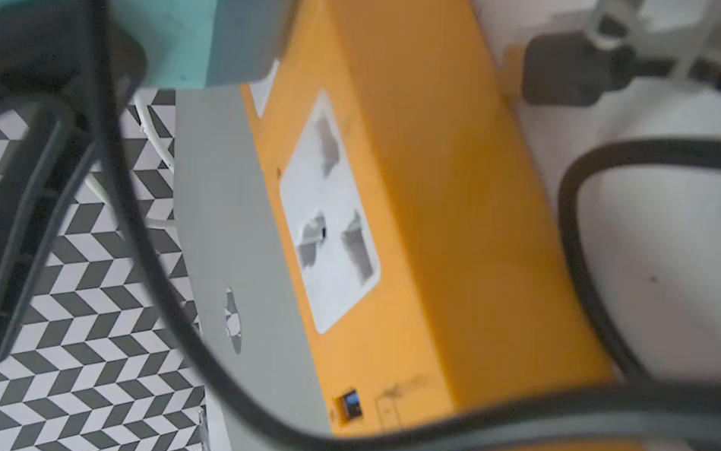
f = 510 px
- The spot at (703, 319) — depth in inches? Return JSON.
- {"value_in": 2.7}
- How far does the spot at (26, 201) lie from the point of view of this shot in inches? Return JSON.
- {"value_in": 3.8}
- Depth of the spot at (670, 127) from the viewer in inches? Return JSON.
- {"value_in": 2.8}
- 7 in — is the strip seen at (463, 258) closer than that to the camera? Return JSON.
- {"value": true}
- How far away from the viewer does the spot at (552, 248) sit in inches? Return JSON.
- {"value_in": 3.3}
